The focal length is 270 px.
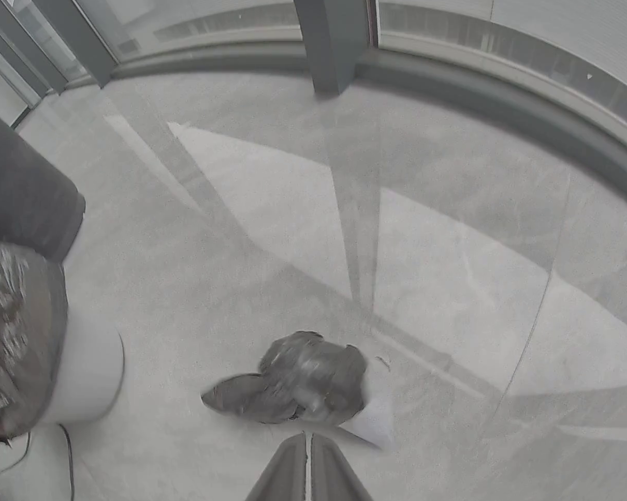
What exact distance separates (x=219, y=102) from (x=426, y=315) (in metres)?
0.682

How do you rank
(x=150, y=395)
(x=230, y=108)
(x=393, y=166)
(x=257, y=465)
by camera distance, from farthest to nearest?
(x=230, y=108) > (x=393, y=166) > (x=150, y=395) > (x=257, y=465)

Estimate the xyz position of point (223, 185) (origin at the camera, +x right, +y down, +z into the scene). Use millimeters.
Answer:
(-159, -119, 465)

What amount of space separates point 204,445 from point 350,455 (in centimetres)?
18.2

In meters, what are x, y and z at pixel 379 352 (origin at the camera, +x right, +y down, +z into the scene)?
(0.076, 0.113, 0.282)

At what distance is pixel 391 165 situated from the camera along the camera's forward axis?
0.410 meters

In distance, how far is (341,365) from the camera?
0.208 m

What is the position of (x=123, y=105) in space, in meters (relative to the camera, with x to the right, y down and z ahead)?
(-0.735, -0.604, 0.869)

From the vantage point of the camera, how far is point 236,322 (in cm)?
33.5

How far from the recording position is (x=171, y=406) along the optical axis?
295mm

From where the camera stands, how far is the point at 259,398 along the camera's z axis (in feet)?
0.713

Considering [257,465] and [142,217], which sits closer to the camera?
[257,465]

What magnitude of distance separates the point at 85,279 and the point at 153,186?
0.246 meters

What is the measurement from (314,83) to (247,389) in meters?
0.596

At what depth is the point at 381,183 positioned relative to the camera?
1.298 feet

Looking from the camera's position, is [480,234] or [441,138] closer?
[480,234]

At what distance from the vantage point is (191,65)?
0.814 metres

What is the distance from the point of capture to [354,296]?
1.050 feet

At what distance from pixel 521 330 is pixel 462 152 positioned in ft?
0.943

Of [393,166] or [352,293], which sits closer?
[352,293]

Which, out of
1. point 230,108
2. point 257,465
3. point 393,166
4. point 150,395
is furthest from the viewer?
point 230,108

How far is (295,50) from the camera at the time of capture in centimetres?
60.4

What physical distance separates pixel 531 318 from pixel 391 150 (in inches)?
12.57
